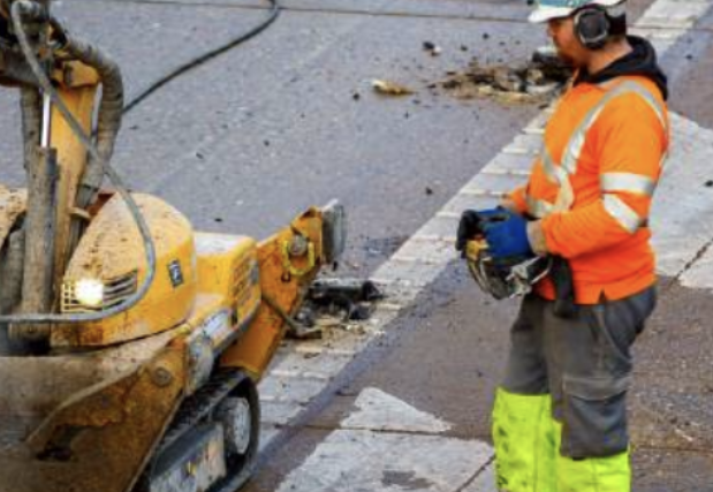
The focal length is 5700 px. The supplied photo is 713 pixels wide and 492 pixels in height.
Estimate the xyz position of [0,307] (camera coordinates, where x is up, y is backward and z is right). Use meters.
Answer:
(-0.18, -17.22, -1.08)

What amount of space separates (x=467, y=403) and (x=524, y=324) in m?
2.56

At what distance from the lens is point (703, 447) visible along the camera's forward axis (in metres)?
18.7

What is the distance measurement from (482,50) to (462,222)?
814 centimetres

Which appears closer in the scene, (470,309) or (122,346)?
(122,346)

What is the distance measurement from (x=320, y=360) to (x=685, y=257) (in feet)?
5.81

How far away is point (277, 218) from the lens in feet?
72.5

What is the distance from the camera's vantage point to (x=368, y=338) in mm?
20471

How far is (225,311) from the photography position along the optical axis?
17526 millimetres

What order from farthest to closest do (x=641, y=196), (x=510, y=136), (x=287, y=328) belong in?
(x=510, y=136)
(x=287, y=328)
(x=641, y=196)

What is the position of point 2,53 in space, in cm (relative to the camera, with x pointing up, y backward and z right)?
(56, -1649, -102)

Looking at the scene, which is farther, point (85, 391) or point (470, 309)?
point (470, 309)

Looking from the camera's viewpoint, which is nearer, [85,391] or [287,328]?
[85,391]

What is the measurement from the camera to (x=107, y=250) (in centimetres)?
1690

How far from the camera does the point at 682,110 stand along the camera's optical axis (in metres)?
23.6

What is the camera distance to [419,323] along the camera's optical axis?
20.6 meters

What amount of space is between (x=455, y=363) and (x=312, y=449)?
48.3 inches

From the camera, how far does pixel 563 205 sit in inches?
647

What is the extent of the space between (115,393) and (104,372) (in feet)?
0.34

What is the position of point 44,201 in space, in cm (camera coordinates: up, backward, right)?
(14, -1719, -94)

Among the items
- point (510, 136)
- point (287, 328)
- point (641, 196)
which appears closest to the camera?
point (641, 196)

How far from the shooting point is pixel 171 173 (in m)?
22.9

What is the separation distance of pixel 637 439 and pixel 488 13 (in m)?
6.74
